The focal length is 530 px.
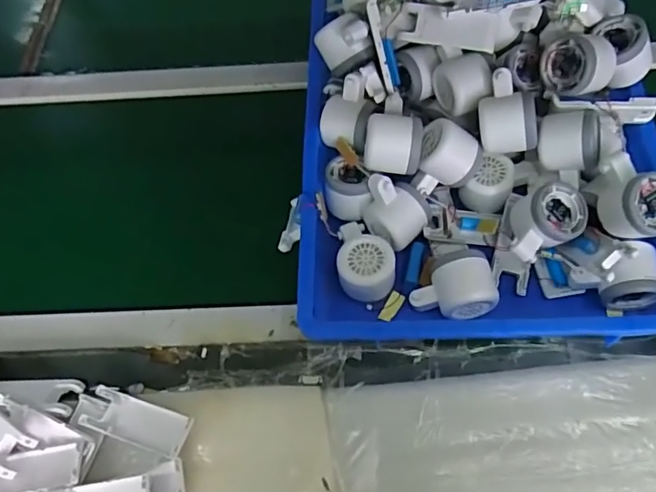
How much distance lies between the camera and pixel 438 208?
56.7 centimetres

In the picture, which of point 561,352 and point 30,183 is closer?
point 561,352

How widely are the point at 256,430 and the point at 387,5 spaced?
454 mm

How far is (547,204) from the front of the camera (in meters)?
0.504

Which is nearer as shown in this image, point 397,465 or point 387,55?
point 397,465

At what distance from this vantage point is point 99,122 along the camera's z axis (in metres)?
0.742

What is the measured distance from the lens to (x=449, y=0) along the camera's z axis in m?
0.544

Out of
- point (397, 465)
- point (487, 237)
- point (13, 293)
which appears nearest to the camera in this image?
point (397, 465)

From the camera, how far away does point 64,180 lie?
742mm

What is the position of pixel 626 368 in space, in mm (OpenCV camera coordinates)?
(288, 118, 496)

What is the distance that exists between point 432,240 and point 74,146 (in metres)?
0.502

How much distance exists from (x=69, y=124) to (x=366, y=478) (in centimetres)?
59.1

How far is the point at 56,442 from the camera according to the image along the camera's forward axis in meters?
0.517

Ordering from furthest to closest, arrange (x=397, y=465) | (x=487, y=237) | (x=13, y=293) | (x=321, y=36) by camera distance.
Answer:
(x=13, y=293), (x=321, y=36), (x=487, y=237), (x=397, y=465)

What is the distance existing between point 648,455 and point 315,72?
0.515 m

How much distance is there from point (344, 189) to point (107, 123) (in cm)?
37.9

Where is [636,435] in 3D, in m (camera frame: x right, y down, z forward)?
(0.278, 0.171, 0.462)

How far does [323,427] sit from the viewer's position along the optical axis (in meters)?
0.501

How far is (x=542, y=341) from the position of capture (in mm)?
527

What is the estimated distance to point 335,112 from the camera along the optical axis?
0.576m

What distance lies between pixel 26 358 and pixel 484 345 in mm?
465

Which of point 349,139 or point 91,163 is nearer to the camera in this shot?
point 349,139

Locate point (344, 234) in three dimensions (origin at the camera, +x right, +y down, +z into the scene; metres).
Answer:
(0.018, -0.012, 0.554)
